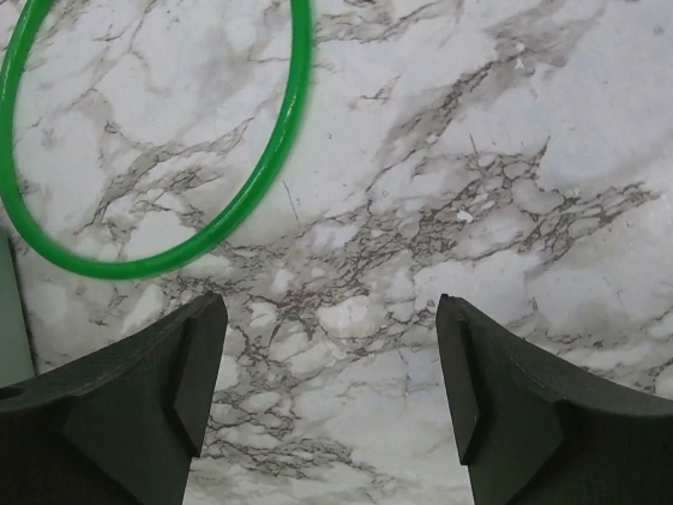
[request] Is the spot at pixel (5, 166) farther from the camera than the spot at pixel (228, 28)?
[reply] yes
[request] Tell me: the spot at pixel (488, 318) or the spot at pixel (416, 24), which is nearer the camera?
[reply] spot at pixel (488, 318)
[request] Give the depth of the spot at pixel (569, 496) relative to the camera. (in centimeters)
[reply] 6.3
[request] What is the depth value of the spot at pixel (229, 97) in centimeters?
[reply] 30.8
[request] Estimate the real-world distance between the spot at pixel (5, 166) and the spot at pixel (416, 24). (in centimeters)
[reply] 32.2
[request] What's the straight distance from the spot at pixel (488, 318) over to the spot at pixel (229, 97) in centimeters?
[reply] 24.9
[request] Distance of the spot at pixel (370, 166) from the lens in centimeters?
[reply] 27.1
